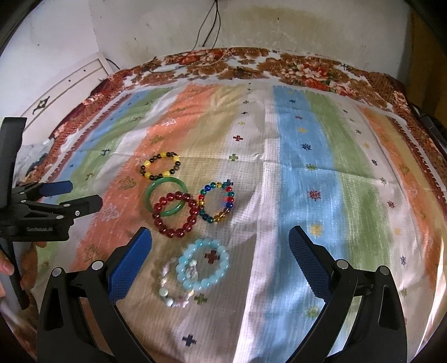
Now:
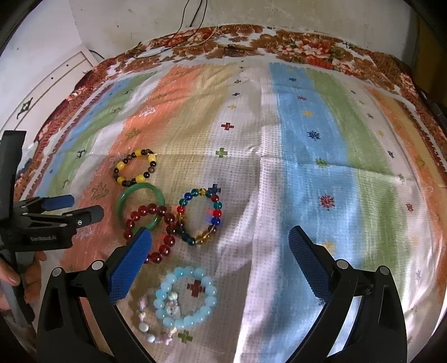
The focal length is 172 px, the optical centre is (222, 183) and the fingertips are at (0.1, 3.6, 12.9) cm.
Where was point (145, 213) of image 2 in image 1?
[172, 199]
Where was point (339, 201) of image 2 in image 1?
[324, 194]
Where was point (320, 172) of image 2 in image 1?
[309, 173]
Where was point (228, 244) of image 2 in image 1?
[239, 222]
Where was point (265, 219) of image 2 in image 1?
[267, 205]
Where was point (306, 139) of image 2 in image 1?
[299, 149]
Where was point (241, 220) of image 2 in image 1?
[248, 205]
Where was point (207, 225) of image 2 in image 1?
[223, 208]
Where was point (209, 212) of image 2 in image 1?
[224, 199]
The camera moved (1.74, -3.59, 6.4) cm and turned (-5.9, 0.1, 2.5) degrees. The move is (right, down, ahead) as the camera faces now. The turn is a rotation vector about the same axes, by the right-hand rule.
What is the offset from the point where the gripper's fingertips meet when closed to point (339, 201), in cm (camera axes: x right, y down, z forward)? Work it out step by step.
Match in image 1: (324, 194)
Lens distortion: too large to triangulate
Depth: about 18.2 cm
Right of the camera: about 14.8 cm
Down from the camera: about 2.3 cm
From the fingertips = (right, down, depth) - fingertips = (14.8, 2.3, 18.2) - (0.1, 3.6, 12.9) = (14.7, -1.3, 5.3) cm
Between the fingers? no
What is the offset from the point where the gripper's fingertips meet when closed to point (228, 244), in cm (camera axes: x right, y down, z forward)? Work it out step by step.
Match in image 1: (239, 222)
Lens distortion: small
Corrected for the turn = (239, 222) rotated by (5.9, -0.1, -2.5) degrees = (240, 203)
Parallax in y = 203 - 244 = -41 px
Pixels from centre = 203 - 183 = 20 px
Depth = (focal length * move down - pixels from centre * move ahead) / parallax = (172 * (-3.59) - 20 * 6.4) / (-41) = (-617.48 - 128) / (-41) = -745.48 / (-41) = 18.2 cm
Right of the camera: about 0.6 cm
Down from the camera: about 6.8 cm
From the fingertips = (right, down, depth) - fingertips = (0.6, 6.8, 18.2) - (0.1, 3.6, 12.9) = (0.5, 3.2, 5.3) cm
Between the fingers? no
